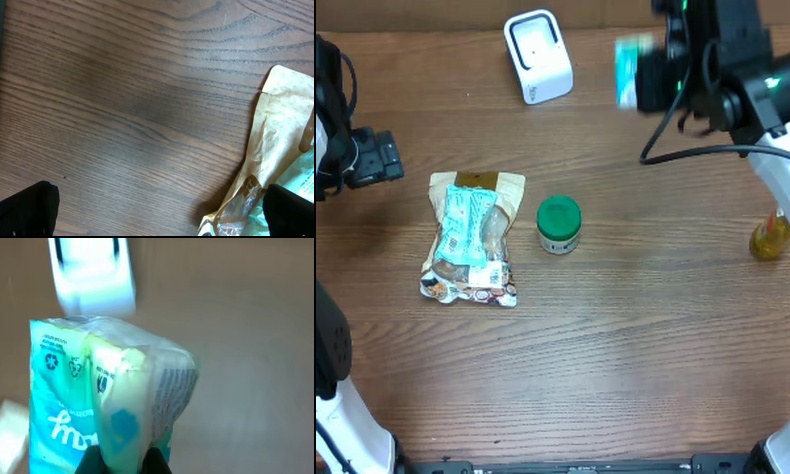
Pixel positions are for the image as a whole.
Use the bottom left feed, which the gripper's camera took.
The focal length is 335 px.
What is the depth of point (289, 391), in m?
0.371
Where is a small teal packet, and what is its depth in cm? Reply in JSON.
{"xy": [77, 415], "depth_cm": 10.3}
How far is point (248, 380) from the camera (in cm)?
38.2
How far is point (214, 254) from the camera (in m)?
0.444
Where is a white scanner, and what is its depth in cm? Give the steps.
Pixel: (90, 246)
Opposite edges: (49, 255), (128, 243)
Size in the image = √((128 − 49)² + (255 − 243)²) = 80 px
True size ≈ 9.3 cm
Depth = focal length × true size / size in the image = 335 × 9.3 / 80 = 38.9 cm
